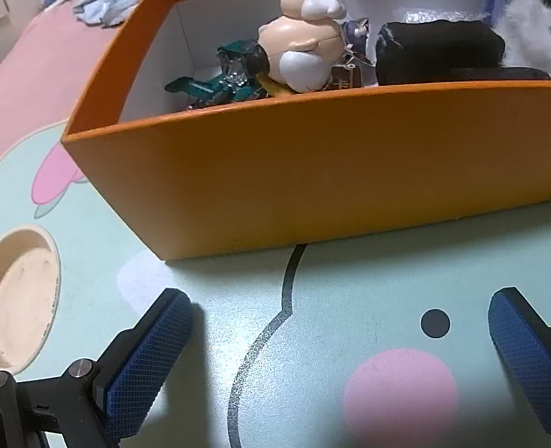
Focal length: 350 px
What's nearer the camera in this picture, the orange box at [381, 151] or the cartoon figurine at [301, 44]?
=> the orange box
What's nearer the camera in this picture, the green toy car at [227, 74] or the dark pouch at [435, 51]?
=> the dark pouch
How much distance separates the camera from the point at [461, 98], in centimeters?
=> 6.4 cm
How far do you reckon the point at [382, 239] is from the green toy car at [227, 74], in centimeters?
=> 10.0 cm
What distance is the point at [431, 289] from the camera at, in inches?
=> 4.3 in
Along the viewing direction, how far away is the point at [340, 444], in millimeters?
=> 88 mm
